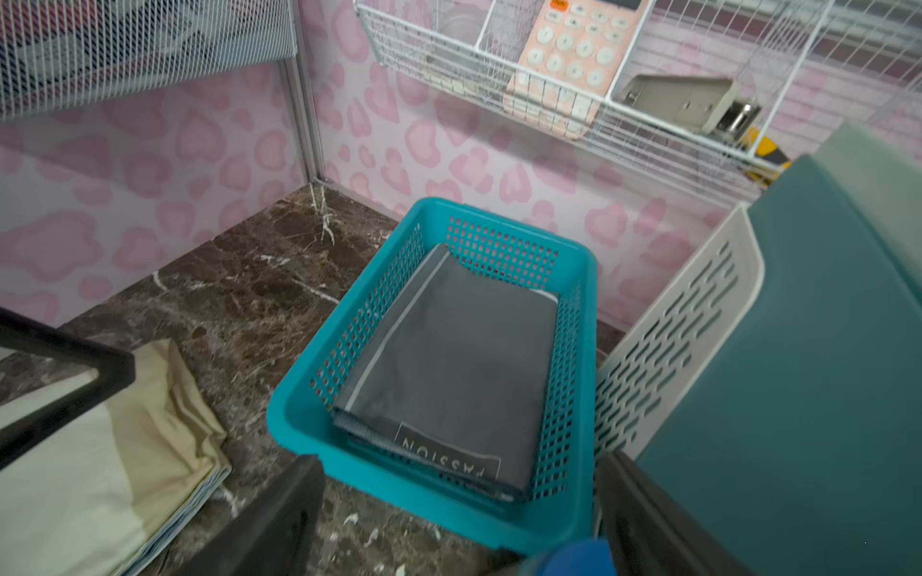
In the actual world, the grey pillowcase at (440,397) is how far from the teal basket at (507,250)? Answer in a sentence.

As the crow flies, the grey pillowcase at (440,397) to the teal basket at (507,250) is 22.9cm.

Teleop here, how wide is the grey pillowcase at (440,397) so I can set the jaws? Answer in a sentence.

The physical width of the grey pillowcase at (440,397) comes out to 20.5cm.

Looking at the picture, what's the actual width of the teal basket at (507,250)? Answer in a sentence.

The breadth of the teal basket at (507,250) is about 26.0cm.

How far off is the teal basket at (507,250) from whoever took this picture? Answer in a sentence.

The teal basket at (507,250) has a depth from the camera of 48.4cm.

